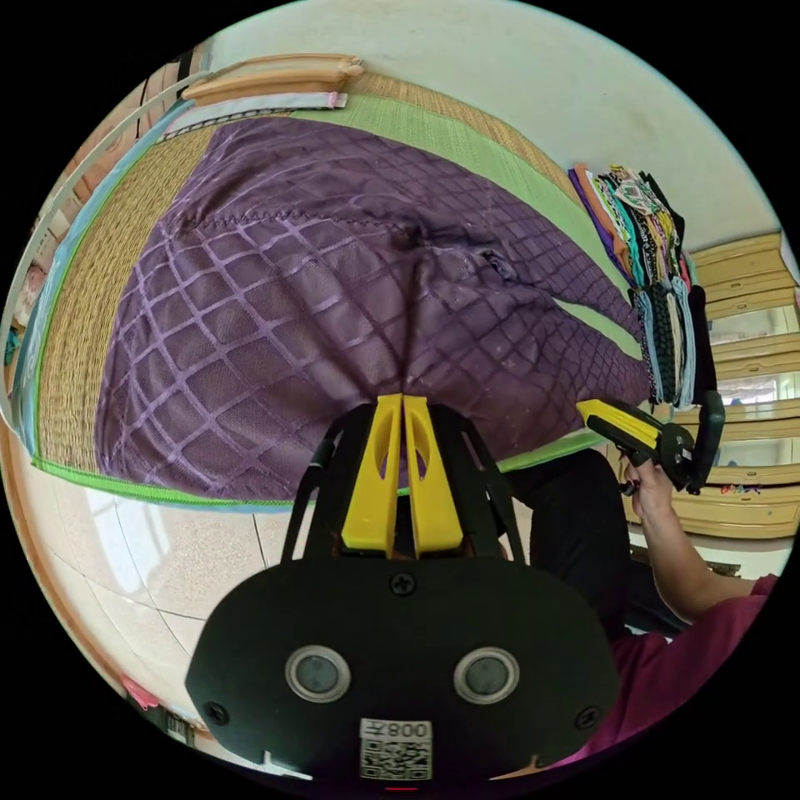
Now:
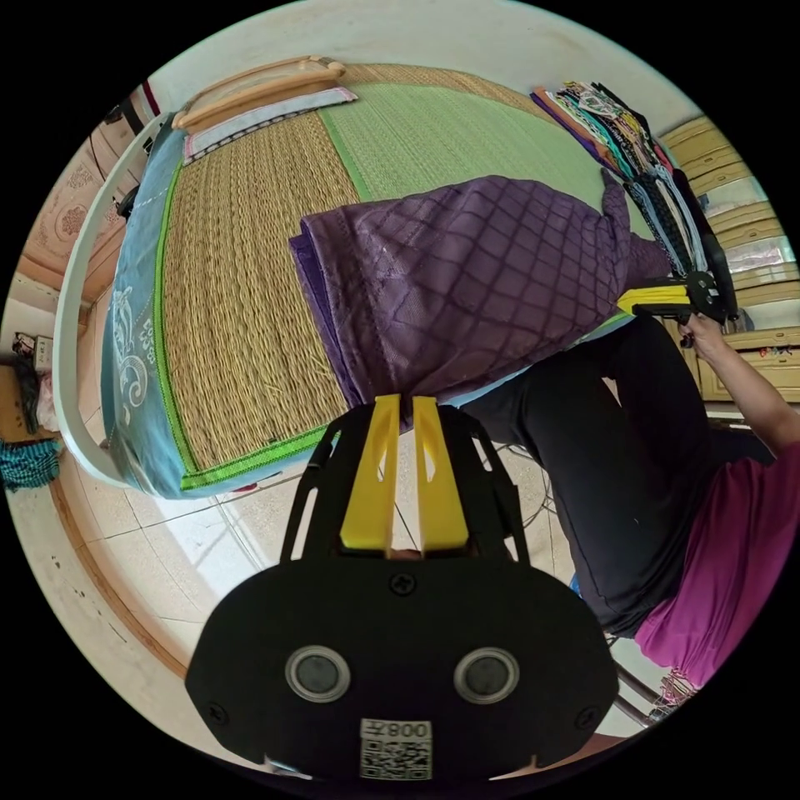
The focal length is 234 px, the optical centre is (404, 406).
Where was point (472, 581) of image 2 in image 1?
on the gripper
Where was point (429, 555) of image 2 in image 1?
on the gripper
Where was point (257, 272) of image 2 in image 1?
[102, 297]
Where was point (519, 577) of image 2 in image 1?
on the gripper
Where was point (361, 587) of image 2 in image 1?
on the gripper
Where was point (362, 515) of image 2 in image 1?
moved
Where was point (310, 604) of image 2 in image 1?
on the gripper
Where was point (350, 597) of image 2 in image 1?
on the gripper
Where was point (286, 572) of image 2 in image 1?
on the gripper
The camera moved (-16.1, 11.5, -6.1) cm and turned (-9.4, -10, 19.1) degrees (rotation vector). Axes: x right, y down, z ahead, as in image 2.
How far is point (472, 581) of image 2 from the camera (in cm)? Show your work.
Same point in image 1: it moves with the camera, so can't triangulate
Depth ≈ 4.6 cm
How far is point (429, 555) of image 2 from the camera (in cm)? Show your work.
Same point in image 1: it moves with the camera, so can't triangulate
Depth ≈ 6.1 cm
